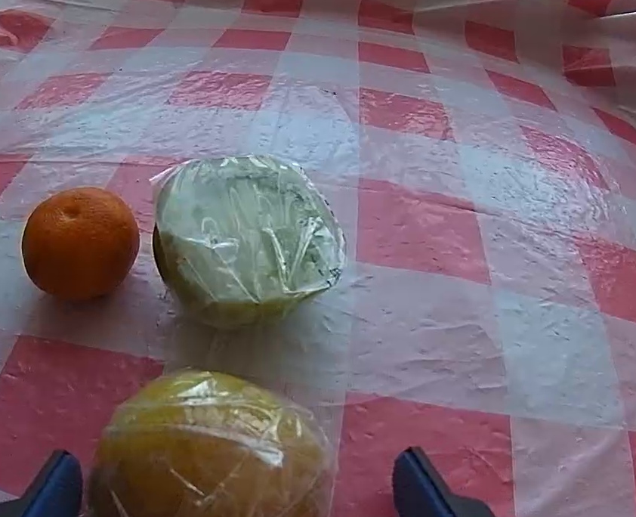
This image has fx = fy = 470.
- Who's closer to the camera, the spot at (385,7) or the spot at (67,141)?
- It looks like the spot at (67,141) is nearer.
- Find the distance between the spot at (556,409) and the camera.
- About 14.2 cm from the camera.
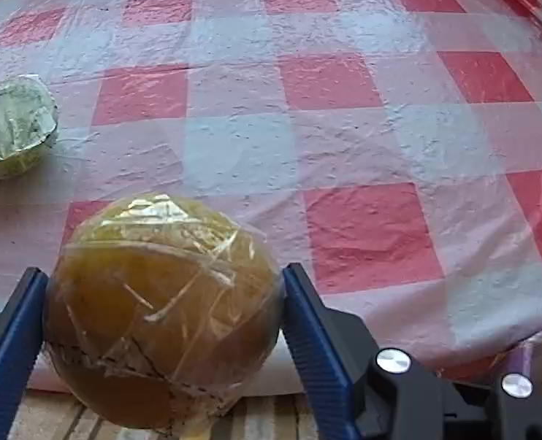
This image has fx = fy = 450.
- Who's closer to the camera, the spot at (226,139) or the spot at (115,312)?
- It looks like the spot at (115,312) is nearer.
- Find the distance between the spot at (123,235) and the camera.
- About 9.9 cm from the camera.
